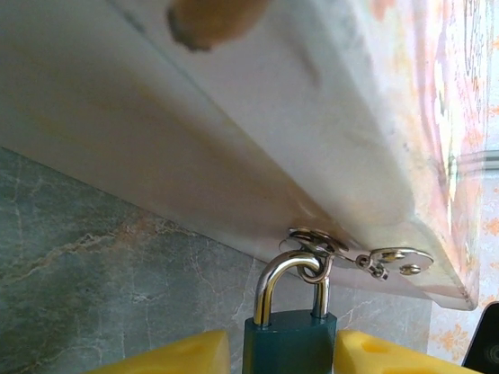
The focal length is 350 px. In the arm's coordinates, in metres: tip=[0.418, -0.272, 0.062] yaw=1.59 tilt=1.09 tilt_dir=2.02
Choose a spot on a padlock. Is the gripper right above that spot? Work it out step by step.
Padlock: pixel (288, 345)
Spot straight below the gripper: (281, 347)
Gap right in the picture ≈ -0.004 m
Gap up in the picture ≈ 0.003 m
Picture right, in the arm's axes = (cos(yaw), sin(yaw)) = (cos(1.59), sin(1.59)) = (-0.019, 1.000)
Picture up, in the arm's axes = (-sin(yaw), cos(yaw)) = (-1.000, -0.019)
Move = gap right × picture right + gap up × picture up = -0.004 × (-0.019, 1.000) + 0.003 × (-1.000, -0.019) = (-0.003, -0.004) m
New position = tip + move = (0.418, -0.272) + (-0.003, -0.004) = (0.415, -0.276) m
Distance to move = √((-0.003)² + (-0.004)²) = 0.005 m
Lined up (within 0.02 m)? 0.005 < 0.02, so yes
